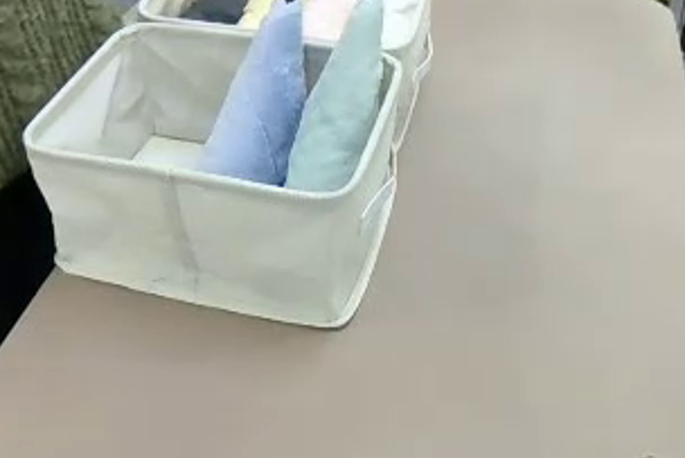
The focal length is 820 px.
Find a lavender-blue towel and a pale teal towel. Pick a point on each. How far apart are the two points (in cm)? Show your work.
Lavender-blue towel: pixel (258, 93), depth ≈ 68.1 cm
Pale teal towel: pixel (339, 98), depth ≈ 66.2 cm
Gap in the image plane ≈ 6.9 cm
Depth gap = 68.1 − 66.2 = 1.9 cm
Distance = √(gap in the image plane² + depth gap²) = √(6.9² + 1.9²) = 7.2 cm
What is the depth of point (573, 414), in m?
0.618
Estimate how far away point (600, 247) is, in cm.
75.1
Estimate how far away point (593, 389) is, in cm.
63.4
